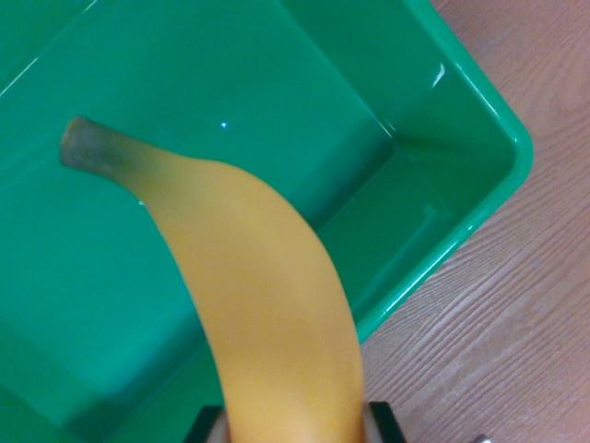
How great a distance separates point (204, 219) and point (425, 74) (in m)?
0.254

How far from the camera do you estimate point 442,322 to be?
487 millimetres

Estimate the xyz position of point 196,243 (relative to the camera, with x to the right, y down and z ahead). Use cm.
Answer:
(-2.3, 0.3, 12.8)

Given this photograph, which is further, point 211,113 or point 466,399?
point 466,399

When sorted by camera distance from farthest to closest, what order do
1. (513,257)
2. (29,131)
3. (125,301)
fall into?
(513,257)
(125,301)
(29,131)

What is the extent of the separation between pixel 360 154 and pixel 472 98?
13.2 cm

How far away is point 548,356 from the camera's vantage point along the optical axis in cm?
51.7

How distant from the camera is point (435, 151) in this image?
1.321 feet

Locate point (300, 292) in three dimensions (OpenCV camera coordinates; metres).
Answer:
(0.000, 0.014, 0.123)

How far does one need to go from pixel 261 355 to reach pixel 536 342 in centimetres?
45.4

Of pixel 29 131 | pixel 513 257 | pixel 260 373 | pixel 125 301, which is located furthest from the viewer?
pixel 513 257

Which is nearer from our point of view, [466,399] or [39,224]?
[39,224]

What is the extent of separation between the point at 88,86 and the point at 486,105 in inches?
10.54

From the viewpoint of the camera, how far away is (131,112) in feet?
1.336

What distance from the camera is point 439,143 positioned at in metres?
0.393

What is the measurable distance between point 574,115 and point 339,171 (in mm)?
207

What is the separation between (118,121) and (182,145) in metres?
0.047

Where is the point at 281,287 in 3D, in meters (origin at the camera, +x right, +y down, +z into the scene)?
(-0.004, 0.013, 0.123)

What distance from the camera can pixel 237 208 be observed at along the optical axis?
12.8cm

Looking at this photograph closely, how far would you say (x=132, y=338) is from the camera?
436 millimetres

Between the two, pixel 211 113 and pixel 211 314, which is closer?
pixel 211 314

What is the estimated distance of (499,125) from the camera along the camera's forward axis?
1.071ft

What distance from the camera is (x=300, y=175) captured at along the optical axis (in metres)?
0.440
